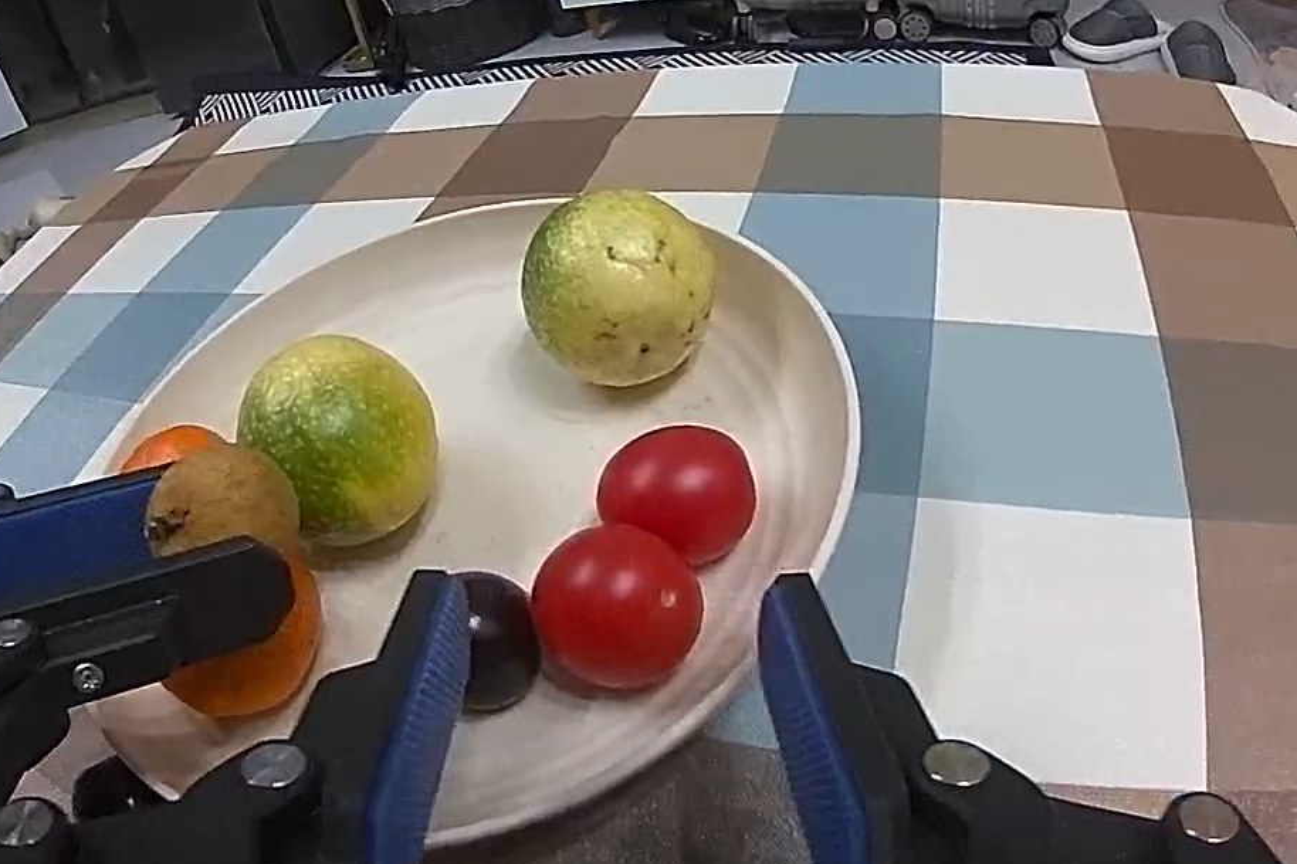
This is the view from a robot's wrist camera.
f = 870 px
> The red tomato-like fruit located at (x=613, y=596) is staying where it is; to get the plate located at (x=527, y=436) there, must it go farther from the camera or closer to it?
closer
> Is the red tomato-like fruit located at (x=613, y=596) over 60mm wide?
no
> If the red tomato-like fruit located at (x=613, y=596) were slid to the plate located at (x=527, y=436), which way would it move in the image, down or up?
up
